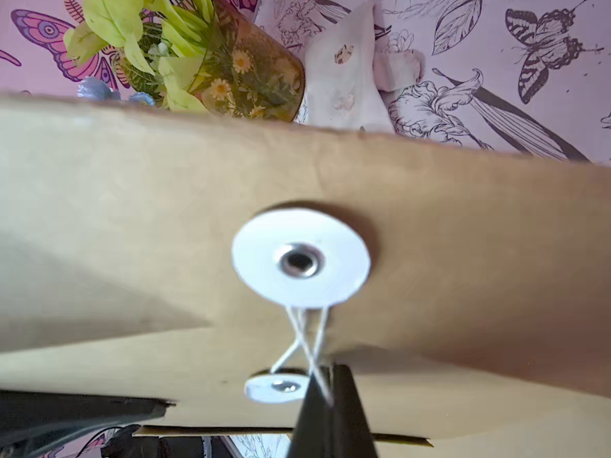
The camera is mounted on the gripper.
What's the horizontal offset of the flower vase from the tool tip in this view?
0.116 m left.
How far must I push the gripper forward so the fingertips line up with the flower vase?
Around 0.420 m.
